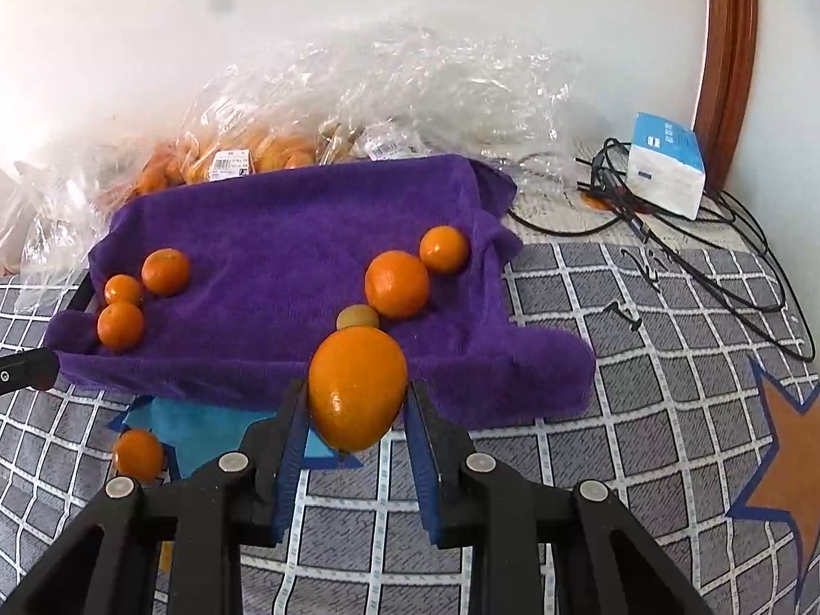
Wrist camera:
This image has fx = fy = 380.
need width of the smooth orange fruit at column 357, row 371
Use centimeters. 3.0 cm
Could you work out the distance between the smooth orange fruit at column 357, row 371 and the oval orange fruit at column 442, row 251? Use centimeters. 15.6 cm
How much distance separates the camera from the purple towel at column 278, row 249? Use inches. 12.0 in
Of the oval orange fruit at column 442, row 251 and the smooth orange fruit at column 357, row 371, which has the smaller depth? the smooth orange fruit
